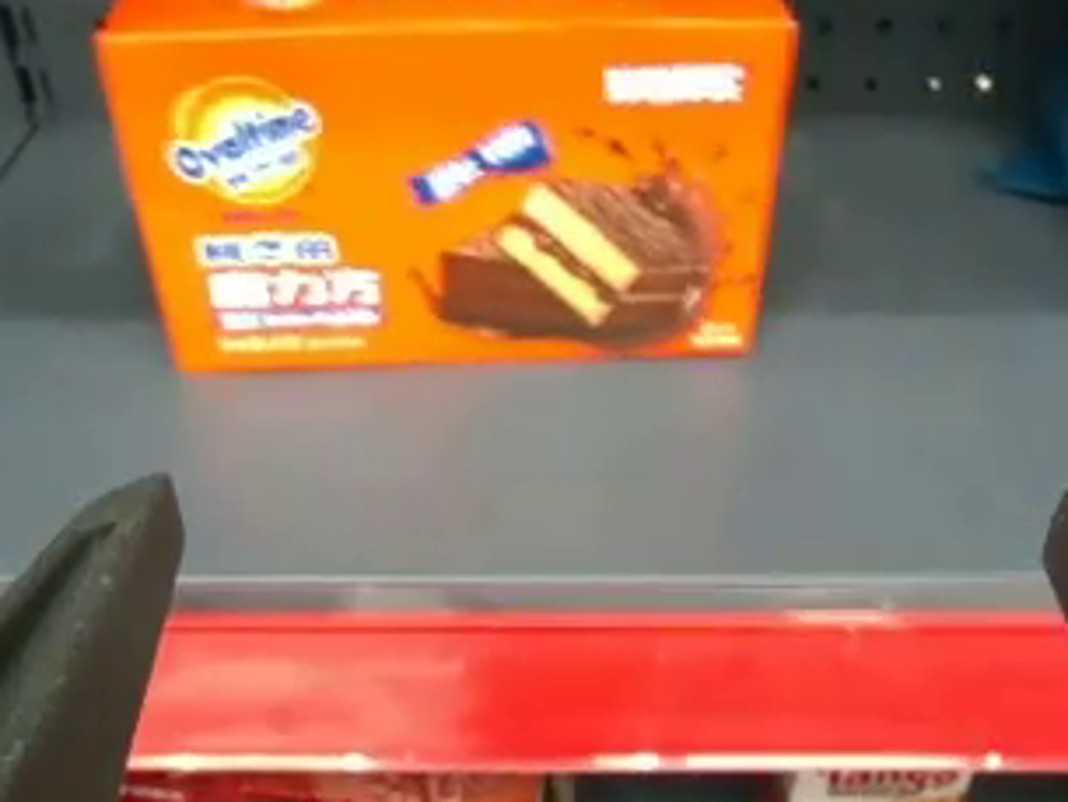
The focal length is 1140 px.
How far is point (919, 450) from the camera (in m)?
0.33
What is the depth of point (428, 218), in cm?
32.7
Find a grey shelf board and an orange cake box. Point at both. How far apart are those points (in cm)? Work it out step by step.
Grey shelf board: at (831, 471), depth ≈ 31.8 cm
Orange cake box: at (456, 162), depth ≈ 31.8 cm
Difference in the image plane ≈ 13.6 cm
Depth difference = 31.8 - 31.8 = 0.0 cm
Total distance = √(difference in the image plane² + depth difference²) = √(13.6² + 0.0²) = 13.6 cm
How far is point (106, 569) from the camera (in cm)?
10.3
